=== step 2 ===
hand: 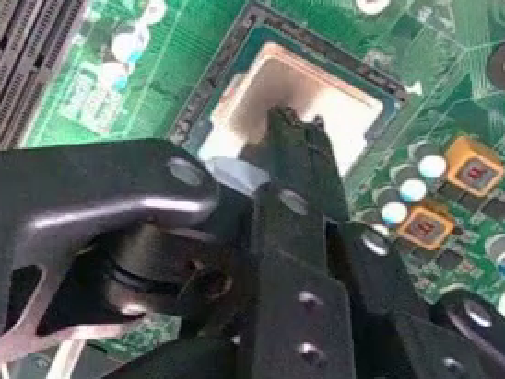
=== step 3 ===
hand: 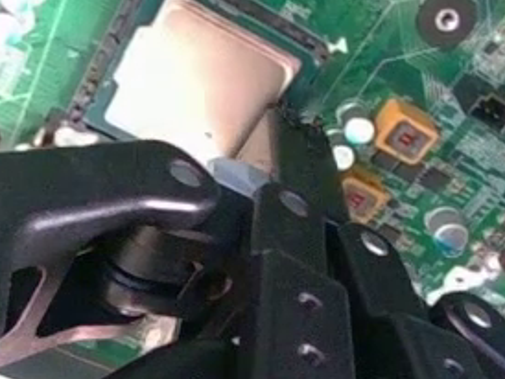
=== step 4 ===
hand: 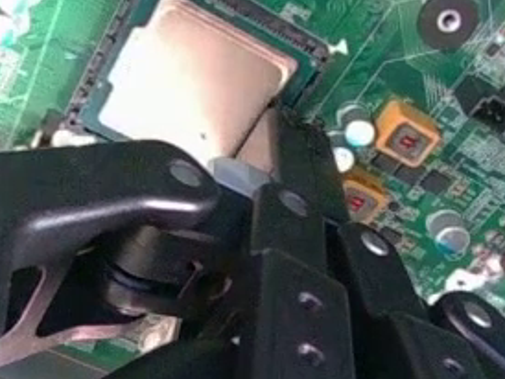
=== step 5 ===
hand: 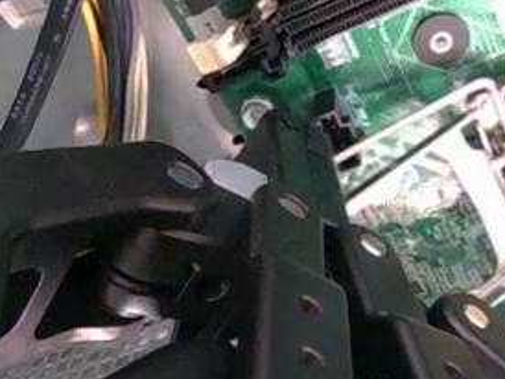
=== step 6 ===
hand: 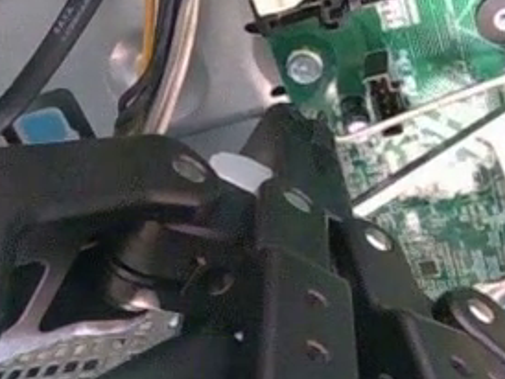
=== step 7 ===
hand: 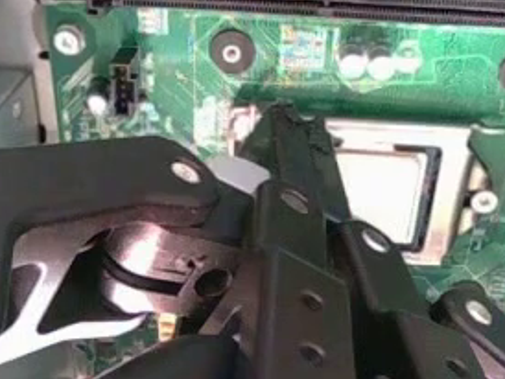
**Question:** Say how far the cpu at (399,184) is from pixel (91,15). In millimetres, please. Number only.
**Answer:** 95

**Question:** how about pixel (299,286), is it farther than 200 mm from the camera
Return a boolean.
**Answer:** false

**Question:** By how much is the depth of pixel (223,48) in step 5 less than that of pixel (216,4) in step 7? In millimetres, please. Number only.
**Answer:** 38

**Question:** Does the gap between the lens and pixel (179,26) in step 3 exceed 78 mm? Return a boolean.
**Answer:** true

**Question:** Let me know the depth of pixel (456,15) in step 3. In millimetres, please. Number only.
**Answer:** 152

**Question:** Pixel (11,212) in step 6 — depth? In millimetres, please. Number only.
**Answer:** 87

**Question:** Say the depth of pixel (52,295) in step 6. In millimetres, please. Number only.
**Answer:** 102

